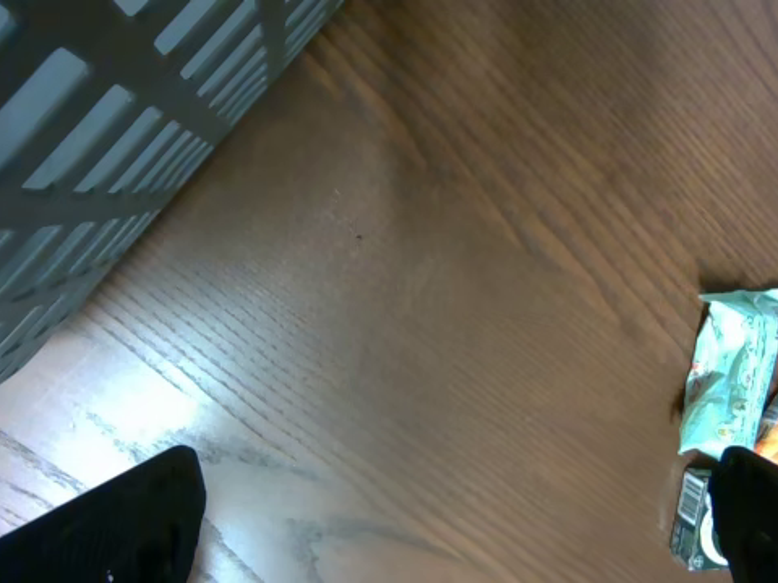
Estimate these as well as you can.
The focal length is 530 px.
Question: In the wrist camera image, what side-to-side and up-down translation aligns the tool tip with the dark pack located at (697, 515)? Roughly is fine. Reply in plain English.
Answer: Aligning the claw with the dark pack located at (697, 515) in the gripper's own frame takes 7 inches to the right and 9 inches down.

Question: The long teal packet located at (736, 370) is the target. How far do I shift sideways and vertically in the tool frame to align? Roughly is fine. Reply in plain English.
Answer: The in-plane displacement from the gripper axis to the long teal packet located at (736, 370) amounts to 7 inches to the right and 5 inches down.

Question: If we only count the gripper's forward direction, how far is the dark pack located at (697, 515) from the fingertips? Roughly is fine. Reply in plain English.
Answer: Measured along the approach axis, the fingertips are short of the dark pack located at (697, 515) by 7 inches.

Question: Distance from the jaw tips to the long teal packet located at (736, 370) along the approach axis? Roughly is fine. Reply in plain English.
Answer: The along-axis distance from the fingertips to the long teal packet located at (736, 370) works out to 8 inches.

